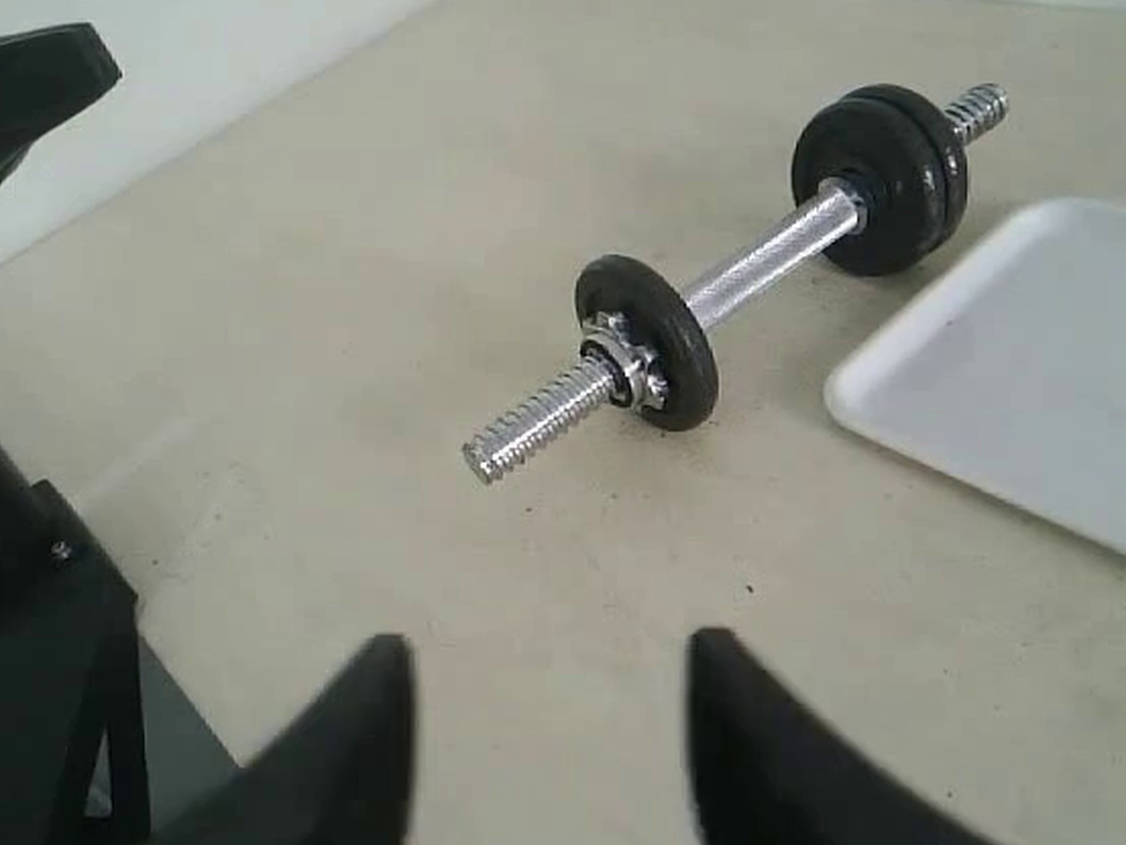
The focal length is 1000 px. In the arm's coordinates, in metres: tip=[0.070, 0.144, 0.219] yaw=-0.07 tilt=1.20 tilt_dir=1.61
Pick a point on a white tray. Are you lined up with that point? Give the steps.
White tray: at (1039, 377)
Going straight down, the gripper lands: below the picture
Gap right in the picture ≈ 0.166 m
Gap up in the picture ≈ 0.282 m
Picture right, in the arm's axes = (cos(yaw), sin(yaw)) = (cos(-0.07), sin(-0.07)) = (0.998, -0.070)
Picture up, in the arm's axes = (-sin(yaw), cos(yaw)) = (0.070, 0.998)
Move = gap right × picture right + gap up × picture up = 0.166 × (0.998, -0.070) + 0.282 × (0.070, 0.998) = (0.185, 0.270) m
Goal = tip + move = (0.070, 0.144) + (0.185, 0.270) = (0.255, 0.414) m
Distance to move = √(0.185² + 0.270²) = 0.327 m
Lined up (within 0.02 m)? 0.327 ≥ 0.02, so no
